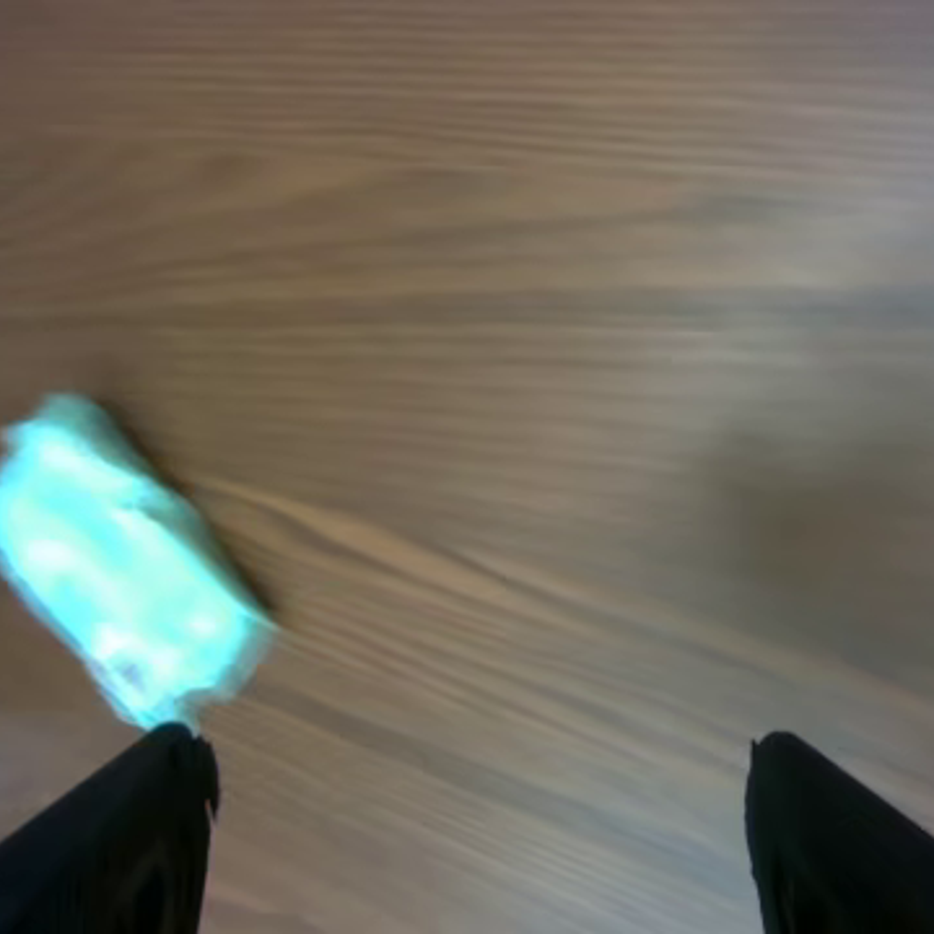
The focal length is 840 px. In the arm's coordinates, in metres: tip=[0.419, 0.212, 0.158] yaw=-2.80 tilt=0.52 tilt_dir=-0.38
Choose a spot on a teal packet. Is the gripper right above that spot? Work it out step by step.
Teal packet: pixel (94, 540)
Where the gripper would land: (724, 536)
Offset right in the picture ≈ -0.229 m
Offset up in the picture ≈ -0.016 m
Picture right, in the arm's axes = (cos(yaw), sin(yaw)) = (cos(-2.80), sin(-2.80)) = (-0.942, -0.335)
Picture up, in the arm's axes = (-sin(yaw), cos(yaw)) = (0.335, -0.942)
Move = offset right × picture right + offset up × picture up = -0.229 × (-0.942, -0.335) + (-0.016) × (0.335, -0.942) = (0.210, 0.092) m
Goal = tip + move = (0.419, 0.212) + (0.210, 0.092) = (0.629, 0.304) m
Length of the move = √(0.210² + 0.092²) = 0.229 m
Lined up (within 0.02 m)? 0.229 ≥ 0.02, so no
